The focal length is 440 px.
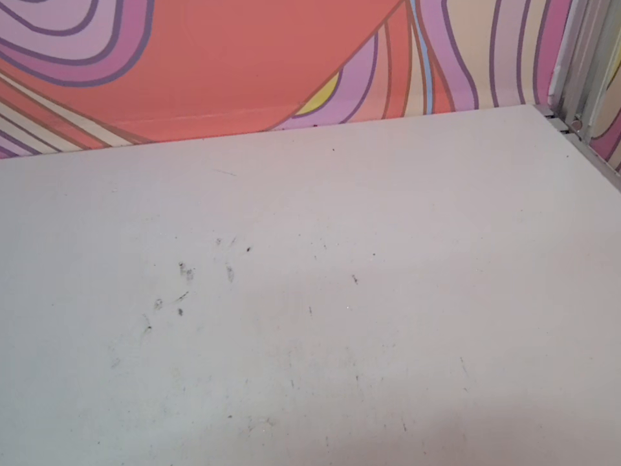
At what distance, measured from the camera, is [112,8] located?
39.0 cm

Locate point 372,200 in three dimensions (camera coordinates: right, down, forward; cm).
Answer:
(4.8, -2.2, 32.1)

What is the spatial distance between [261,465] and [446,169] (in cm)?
25.2

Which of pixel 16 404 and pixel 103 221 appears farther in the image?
pixel 103 221

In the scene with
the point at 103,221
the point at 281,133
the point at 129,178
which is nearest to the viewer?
the point at 103,221

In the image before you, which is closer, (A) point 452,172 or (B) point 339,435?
(B) point 339,435

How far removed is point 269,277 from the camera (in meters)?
0.269

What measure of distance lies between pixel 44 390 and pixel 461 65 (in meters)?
0.404

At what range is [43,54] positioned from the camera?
0.405 metres

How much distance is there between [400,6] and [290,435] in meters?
0.350

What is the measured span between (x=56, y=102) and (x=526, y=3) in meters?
0.425

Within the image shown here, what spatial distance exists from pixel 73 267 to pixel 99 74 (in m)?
0.190

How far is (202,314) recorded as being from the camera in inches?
9.89

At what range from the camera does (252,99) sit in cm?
43.3

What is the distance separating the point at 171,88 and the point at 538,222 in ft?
1.079

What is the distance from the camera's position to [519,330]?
0.216 metres

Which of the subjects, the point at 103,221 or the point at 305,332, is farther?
the point at 103,221

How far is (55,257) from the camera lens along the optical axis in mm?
302

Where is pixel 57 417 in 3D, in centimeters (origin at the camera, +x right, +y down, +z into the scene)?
(-10.9, 7.8, 21.2)

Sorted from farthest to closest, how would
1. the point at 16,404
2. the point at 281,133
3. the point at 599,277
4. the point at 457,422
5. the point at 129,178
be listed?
1. the point at 281,133
2. the point at 129,178
3. the point at 599,277
4. the point at 16,404
5. the point at 457,422

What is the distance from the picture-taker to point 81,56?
1.336 ft

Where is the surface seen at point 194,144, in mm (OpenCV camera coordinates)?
(-94, -69, 406)

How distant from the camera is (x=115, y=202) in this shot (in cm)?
34.5
